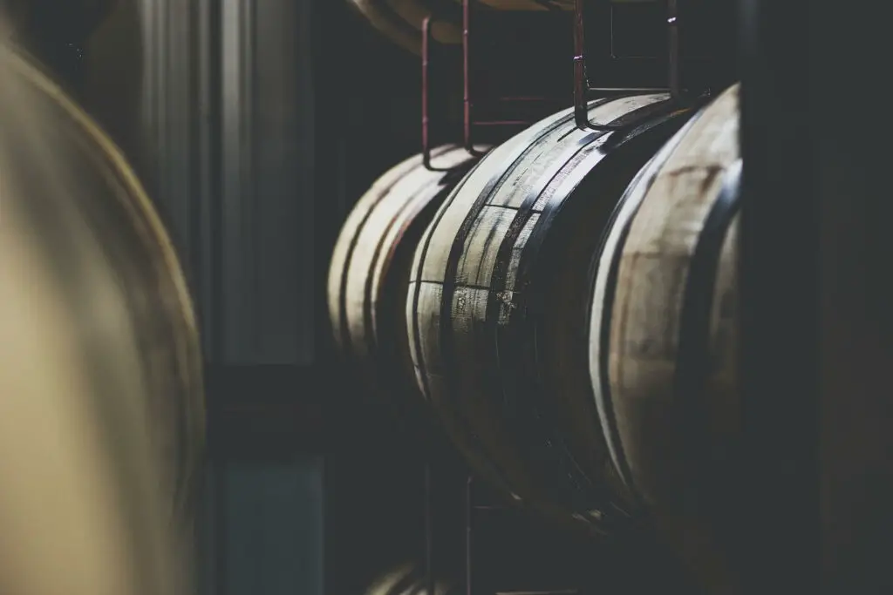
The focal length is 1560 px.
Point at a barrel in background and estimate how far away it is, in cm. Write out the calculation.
Location: (528, 307)
Edge pixels: (507, 496), (556, 115)
Span in pixels = √((556 - 507)² + (496 - 115)²) = 384 px
Actual span ≈ 60.0 cm
Depth = focal length × actual span / span in pixels = 1560 × 60.0 / 384 = 243.8 cm
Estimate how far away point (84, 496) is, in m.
1.590
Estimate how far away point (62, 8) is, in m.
1.762
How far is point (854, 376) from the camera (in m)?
1.545
